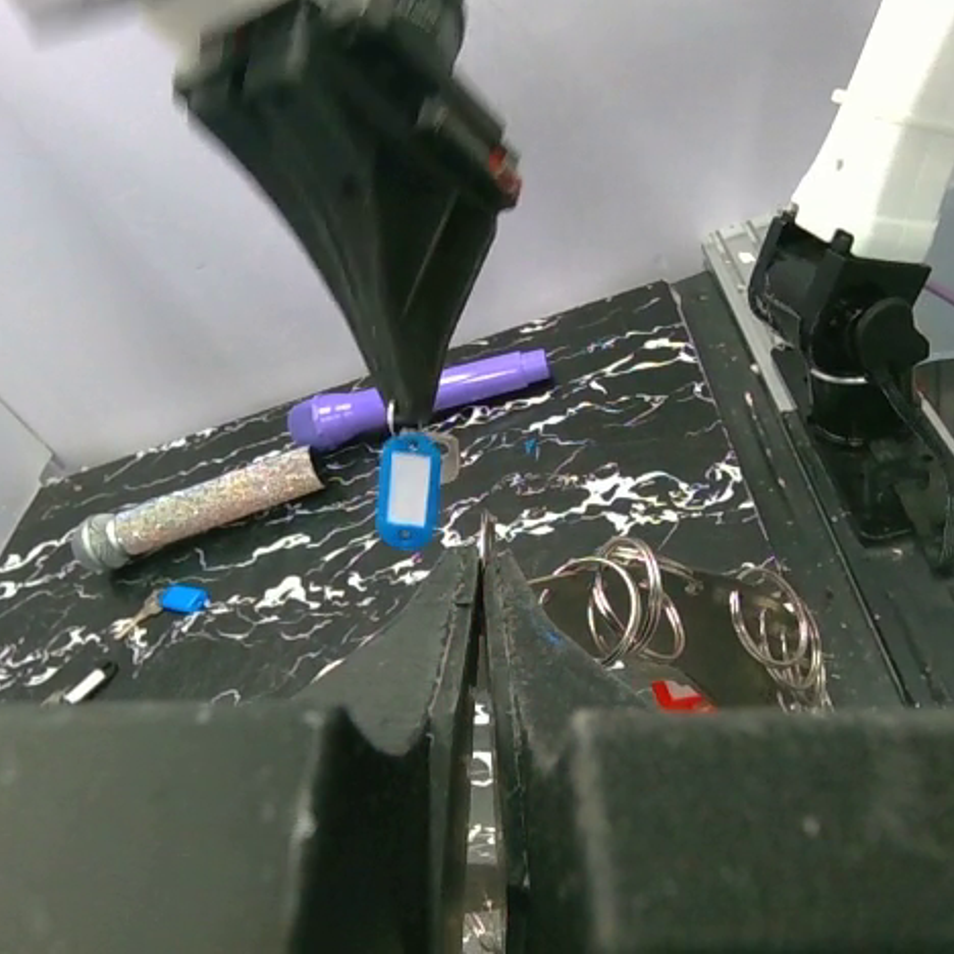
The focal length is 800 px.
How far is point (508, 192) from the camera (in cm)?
28.0
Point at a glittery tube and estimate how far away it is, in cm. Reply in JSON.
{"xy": [109, 541], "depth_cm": 68.2}
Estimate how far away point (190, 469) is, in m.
0.786
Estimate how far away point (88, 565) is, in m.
0.688
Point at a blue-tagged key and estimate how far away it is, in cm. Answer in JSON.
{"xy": [412, 455], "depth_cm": 27.4}
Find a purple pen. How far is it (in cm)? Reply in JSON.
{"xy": [327, 422], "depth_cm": 69.0}
